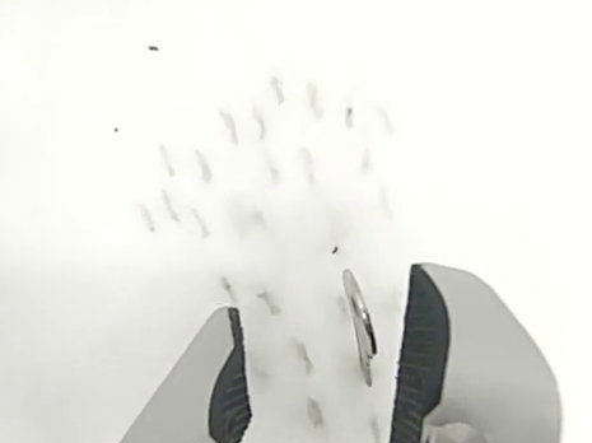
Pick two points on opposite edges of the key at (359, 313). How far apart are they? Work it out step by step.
Actual size ≈ 2.4 cm
Edges: (350, 270), (371, 369)
Size in pixels = √((371 − 350)² + (369 − 270)²) = 101 px
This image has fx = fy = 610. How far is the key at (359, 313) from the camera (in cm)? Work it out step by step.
Distance from the camera = focal length × actual size ÷ size in pixels = 610 × 2.4 ÷ 101 = 14.5 cm
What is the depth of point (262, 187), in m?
0.144
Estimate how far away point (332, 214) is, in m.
0.146
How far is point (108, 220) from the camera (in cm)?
14.1
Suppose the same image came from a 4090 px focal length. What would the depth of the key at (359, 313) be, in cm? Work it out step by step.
Distance from the camera = focal length × actual size ÷ size in pixels = 4090 × 2.4 ÷ 101 = 97.2 cm
